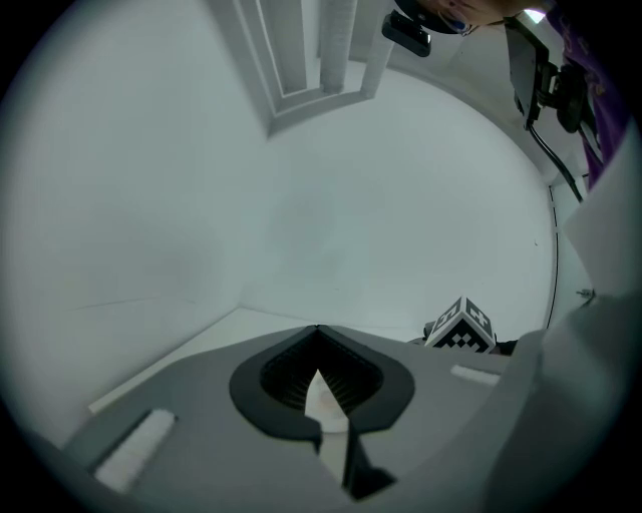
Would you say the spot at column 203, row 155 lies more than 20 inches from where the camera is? nope
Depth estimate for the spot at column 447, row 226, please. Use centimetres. about 62.4 centimetres
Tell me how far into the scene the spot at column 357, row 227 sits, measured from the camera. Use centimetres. about 62.0 centimetres
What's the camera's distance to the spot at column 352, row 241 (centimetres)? about 62.0 centimetres
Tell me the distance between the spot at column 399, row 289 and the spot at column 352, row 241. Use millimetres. about 301 millimetres
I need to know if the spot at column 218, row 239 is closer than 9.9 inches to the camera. nope
